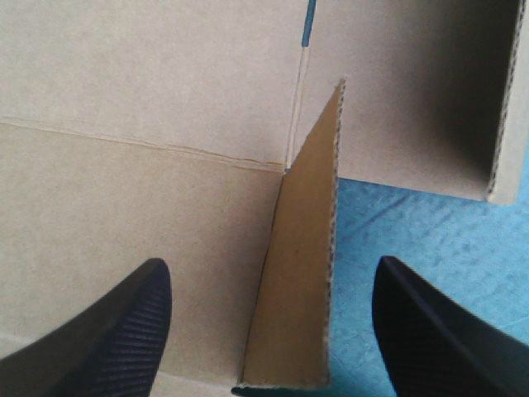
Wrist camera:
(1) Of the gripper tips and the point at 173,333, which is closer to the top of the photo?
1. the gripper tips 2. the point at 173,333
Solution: 1
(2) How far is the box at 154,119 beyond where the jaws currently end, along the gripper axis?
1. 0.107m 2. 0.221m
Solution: 1
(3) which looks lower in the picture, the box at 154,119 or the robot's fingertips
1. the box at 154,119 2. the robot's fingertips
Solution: 2
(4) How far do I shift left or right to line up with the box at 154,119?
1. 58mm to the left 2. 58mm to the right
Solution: 1
